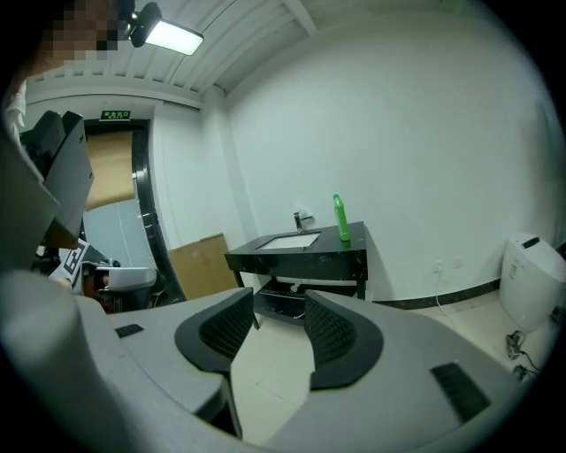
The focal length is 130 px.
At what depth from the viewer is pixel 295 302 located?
953mm

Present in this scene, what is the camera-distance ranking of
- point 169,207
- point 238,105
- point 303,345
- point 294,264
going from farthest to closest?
point 238,105 > point 169,207 > point 303,345 > point 294,264

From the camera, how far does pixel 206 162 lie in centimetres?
134.7

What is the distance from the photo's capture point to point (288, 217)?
120.4cm

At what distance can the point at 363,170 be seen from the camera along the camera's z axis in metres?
0.805

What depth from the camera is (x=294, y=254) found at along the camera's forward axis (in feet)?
2.146

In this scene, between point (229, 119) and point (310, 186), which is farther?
point (229, 119)

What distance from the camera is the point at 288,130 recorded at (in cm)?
99.5

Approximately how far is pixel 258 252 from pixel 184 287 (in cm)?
81.8

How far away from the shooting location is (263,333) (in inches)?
41.27

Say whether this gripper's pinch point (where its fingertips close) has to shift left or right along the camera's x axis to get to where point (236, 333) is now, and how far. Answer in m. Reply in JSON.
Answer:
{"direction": "left", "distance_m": 0.026}

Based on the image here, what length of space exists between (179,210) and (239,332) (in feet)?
4.561

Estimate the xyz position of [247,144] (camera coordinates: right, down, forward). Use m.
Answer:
(-0.352, -0.841, 1.246)

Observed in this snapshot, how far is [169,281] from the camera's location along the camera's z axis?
3.662 feet

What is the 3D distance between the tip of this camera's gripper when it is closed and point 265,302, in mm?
1124

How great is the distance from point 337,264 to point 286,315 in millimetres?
589

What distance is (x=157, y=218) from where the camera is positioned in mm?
1076

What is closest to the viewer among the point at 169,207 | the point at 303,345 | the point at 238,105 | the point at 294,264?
the point at 294,264

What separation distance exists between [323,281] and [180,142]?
200.2cm

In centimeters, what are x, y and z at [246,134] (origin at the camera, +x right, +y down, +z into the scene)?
(-36.5, -95.9, 122.1)

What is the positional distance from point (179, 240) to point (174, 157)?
2.749 ft

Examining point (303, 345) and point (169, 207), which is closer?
point (303, 345)

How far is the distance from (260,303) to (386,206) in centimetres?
123.8

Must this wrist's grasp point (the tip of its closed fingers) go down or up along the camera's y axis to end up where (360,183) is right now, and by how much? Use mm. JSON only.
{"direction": "up", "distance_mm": 347}

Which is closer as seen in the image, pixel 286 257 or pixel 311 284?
pixel 286 257

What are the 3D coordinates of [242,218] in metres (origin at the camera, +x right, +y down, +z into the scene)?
(-0.382, -0.064, 1.301)

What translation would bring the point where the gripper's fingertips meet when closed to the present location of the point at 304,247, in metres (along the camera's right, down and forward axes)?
(0.134, 0.065, 0.602)
